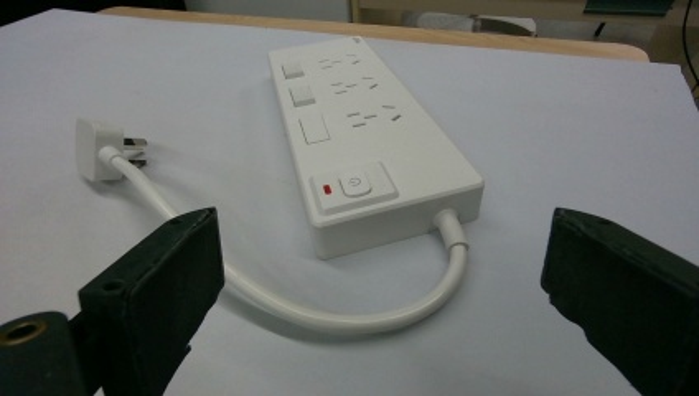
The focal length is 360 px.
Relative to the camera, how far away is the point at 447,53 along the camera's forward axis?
33.6cm

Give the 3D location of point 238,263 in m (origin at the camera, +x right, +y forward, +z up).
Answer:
(-0.055, 0.177, -0.032)

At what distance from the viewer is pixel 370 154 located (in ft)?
0.633

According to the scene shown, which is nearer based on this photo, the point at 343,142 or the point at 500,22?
the point at 343,142

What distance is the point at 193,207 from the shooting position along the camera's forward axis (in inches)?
8.22

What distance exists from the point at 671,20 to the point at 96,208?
5.017ft

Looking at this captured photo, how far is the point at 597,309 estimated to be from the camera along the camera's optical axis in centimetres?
7.7

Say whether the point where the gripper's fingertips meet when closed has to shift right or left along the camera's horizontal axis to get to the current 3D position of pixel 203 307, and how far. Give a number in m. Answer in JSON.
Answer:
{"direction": "left", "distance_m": 0.042}

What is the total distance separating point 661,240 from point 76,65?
522 mm

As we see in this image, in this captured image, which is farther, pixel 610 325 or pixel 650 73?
pixel 650 73

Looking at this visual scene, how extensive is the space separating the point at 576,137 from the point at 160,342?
25.2cm

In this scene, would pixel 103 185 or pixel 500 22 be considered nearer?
pixel 103 185

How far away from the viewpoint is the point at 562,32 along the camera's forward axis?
175.3 centimetres

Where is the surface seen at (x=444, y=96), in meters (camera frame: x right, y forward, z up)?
(0.074, 0.279, 0.079)

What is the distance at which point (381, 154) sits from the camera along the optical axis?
0.192 m

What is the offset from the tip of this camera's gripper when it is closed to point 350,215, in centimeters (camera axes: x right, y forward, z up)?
(-0.8, 5.0, -0.1)

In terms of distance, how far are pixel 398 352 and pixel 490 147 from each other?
0.146 m

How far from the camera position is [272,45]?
0.383 meters

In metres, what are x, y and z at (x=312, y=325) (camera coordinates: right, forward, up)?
(-0.014, 0.140, -0.050)

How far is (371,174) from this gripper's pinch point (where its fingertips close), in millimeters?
69

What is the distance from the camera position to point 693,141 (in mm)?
218

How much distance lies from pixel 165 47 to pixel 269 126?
236 millimetres

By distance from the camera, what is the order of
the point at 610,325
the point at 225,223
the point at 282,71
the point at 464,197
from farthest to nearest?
the point at 282,71
the point at 225,223
the point at 464,197
the point at 610,325

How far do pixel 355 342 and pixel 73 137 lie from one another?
0.276 metres

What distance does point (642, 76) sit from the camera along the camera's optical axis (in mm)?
279

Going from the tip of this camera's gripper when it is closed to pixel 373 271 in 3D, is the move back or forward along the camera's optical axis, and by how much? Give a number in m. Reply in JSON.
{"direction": "forward", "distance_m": 0.056}

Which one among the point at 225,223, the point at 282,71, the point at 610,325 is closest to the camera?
the point at 610,325
